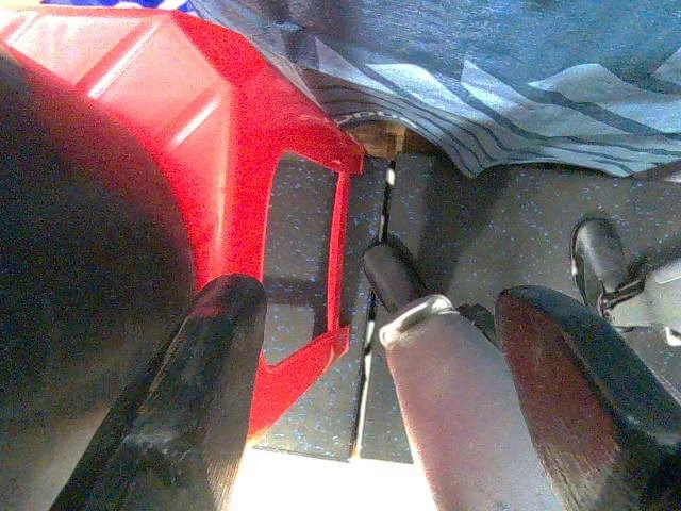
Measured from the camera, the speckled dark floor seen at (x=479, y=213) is 660 millimeters away.
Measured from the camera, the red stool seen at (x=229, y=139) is 226 millimeters away.
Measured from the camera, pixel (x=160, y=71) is 224 millimeters away.
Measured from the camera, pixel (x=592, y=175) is 634 millimeters away.
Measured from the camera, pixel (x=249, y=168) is 243 millimeters away.
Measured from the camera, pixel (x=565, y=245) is 654 millimeters away.
